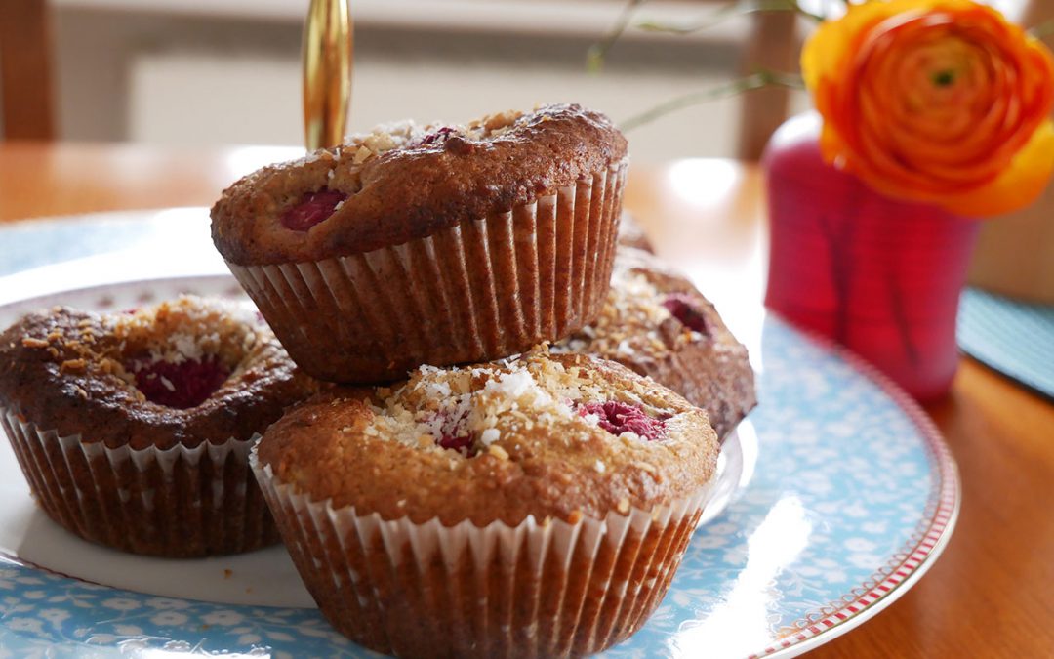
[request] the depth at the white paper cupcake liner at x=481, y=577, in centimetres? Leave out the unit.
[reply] 27.6
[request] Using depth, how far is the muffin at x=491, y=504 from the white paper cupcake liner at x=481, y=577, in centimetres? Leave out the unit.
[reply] 1.3
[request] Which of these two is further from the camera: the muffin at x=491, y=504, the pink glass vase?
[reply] pink glass vase
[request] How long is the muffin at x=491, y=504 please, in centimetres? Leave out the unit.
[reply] 7.0
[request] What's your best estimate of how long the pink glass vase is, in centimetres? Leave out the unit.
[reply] 7.2
